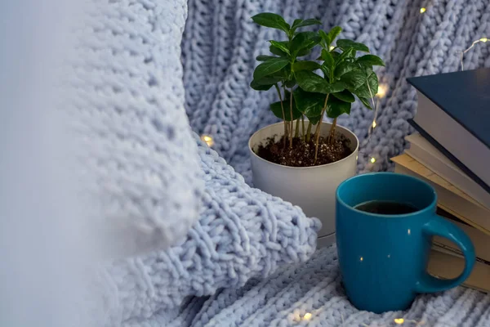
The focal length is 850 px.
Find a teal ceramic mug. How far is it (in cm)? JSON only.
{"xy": [391, 241], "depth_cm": 73.7}
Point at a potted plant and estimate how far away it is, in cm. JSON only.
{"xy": [303, 110], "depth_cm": 79.6}
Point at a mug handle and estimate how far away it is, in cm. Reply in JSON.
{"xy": [461, 242], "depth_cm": 73.6}
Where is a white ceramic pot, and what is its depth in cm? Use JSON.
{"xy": [304, 177], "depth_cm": 83.1}
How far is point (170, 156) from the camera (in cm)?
57.4
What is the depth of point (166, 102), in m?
0.602
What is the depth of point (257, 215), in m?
0.764
